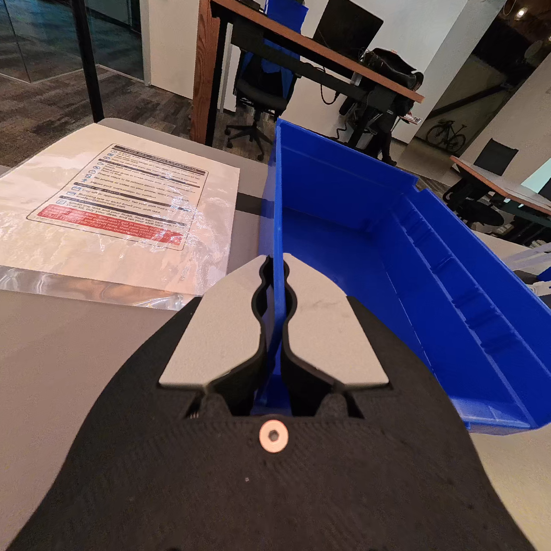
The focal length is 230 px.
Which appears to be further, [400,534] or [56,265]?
[56,265]

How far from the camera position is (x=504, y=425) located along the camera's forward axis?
143 millimetres

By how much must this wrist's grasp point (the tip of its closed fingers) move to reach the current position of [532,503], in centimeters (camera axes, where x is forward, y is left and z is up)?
(3.2, -19.4, -18.3)

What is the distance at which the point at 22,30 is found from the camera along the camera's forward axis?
1826 mm

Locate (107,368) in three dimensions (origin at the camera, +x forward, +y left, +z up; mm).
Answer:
(145, 105, -58)

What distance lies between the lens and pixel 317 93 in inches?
144.19

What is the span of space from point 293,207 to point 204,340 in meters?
0.298

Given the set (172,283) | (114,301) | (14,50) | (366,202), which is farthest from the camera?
(14,50)

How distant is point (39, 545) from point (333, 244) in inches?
12.42

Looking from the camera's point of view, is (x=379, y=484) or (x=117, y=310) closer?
(x=379, y=484)

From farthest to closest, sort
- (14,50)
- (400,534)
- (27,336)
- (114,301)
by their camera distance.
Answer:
(14,50) → (114,301) → (27,336) → (400,534)

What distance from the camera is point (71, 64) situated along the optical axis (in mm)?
2569

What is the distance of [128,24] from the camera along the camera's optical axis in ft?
13.043

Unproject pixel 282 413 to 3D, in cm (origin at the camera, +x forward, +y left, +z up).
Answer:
(13.0, -0.4, -7.8)

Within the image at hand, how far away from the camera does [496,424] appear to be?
5.52 inches

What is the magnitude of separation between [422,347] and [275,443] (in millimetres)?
245

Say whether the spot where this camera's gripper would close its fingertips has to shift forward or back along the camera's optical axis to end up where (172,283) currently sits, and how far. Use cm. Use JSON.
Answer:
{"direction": "forward", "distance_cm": 5.8}

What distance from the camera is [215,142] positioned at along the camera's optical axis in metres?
2.461

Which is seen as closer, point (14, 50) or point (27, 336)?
point (27, 336)

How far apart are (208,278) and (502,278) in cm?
25.3

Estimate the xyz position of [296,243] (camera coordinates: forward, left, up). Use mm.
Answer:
(289, -26, 40)

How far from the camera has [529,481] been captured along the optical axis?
186 millimetres

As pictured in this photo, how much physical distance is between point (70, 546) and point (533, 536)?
282 mm

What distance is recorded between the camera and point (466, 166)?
211.4cm

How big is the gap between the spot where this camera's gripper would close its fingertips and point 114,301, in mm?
128

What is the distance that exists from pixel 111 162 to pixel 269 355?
32.1 centimetres

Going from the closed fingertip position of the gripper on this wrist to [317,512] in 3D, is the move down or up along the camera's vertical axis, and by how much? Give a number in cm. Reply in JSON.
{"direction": "down", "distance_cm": 5.1}
